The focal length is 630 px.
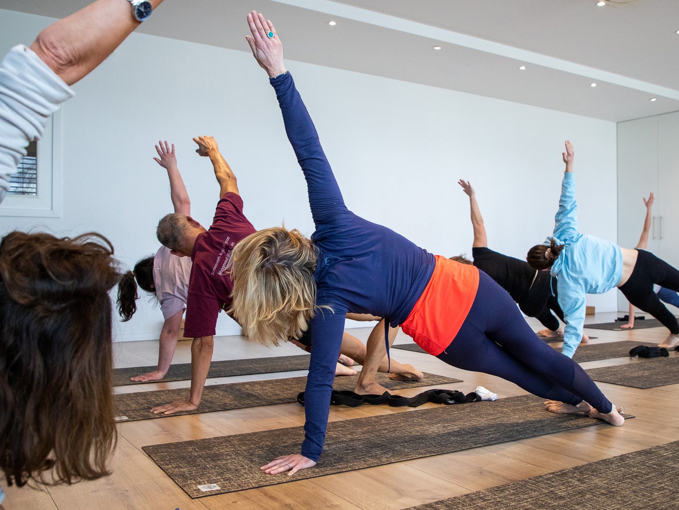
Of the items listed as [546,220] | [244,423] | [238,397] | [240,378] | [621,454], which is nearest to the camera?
[621,454]

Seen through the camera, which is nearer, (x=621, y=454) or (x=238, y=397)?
(x=621, y=454)

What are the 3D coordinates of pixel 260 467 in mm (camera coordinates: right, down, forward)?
(-260, 708, 2138)

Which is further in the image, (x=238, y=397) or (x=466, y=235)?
(x=466, y=235)

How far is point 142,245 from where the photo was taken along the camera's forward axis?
6.14m

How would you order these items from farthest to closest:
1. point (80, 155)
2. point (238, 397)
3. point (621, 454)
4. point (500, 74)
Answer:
point (500, 74)
point (80, 155)
point (238, 397)
point (621, 454)

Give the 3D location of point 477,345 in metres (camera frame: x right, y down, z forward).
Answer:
(0.47, 0.31, 2.13)

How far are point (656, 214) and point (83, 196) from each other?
7.60 meters

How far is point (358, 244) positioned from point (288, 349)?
3.71 metres

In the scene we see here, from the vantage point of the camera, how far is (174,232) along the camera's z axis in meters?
3.13

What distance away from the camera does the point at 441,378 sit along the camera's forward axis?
12.5 feet

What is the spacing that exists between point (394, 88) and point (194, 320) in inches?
210

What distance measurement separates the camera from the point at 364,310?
2054mm

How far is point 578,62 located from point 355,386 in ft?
17.8

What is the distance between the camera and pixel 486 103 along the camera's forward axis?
8256 mm

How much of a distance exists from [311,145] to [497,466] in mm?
1221

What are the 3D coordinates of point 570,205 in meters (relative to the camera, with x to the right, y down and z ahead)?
(1.41, -0.31, 3.77)

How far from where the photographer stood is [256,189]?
6.69 metres

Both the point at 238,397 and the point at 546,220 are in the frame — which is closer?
the point at 238,397

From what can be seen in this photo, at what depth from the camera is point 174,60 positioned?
6.34m

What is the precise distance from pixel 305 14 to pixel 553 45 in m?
2.74

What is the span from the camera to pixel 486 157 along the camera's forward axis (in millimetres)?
8221

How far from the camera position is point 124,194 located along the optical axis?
6.08 meters
